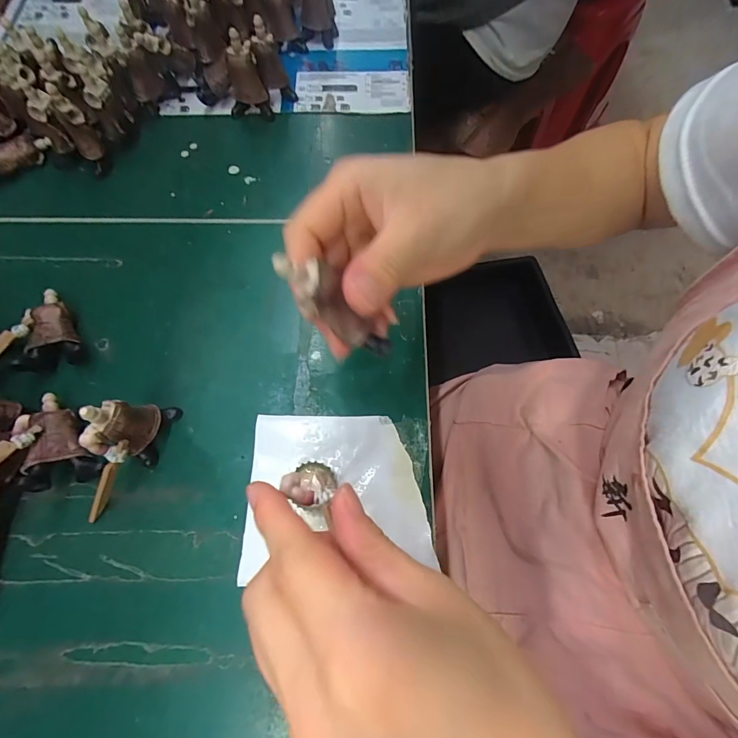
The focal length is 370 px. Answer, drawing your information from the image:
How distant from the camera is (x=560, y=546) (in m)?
0.318

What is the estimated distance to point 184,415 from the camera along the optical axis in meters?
0.246

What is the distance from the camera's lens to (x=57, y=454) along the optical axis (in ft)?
0.714

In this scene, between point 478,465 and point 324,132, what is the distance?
1.160 feet

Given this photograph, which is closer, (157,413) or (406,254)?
(406,254)

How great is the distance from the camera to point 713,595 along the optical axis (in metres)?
0.162

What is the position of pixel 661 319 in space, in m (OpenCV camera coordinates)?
(0.840, -0.143, 1.075)

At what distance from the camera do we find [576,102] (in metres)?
0.911

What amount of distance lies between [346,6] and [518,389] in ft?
1.431

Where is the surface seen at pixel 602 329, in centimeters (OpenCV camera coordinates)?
(67.3, -11.4, 107.8)

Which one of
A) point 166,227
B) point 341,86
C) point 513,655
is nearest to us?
point 513,655

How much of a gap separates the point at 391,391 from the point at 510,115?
73.3 cm

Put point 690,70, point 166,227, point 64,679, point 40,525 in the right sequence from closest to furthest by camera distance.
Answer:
point 64,679 < point 40,525 < point 166,227 < point 690,70

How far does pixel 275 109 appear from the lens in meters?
0.349

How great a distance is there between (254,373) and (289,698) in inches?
7.25

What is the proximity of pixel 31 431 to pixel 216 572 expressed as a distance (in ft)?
0.438

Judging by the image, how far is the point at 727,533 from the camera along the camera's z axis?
0.533 ft

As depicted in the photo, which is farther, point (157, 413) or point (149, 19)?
point (149, 19)

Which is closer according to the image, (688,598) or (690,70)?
(688,598)

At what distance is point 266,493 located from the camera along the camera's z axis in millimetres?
152

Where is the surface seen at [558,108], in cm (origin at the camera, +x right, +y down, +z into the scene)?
(43.7, -59.9, 86.1)

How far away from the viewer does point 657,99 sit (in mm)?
1238

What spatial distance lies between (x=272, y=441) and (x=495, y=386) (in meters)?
0.265
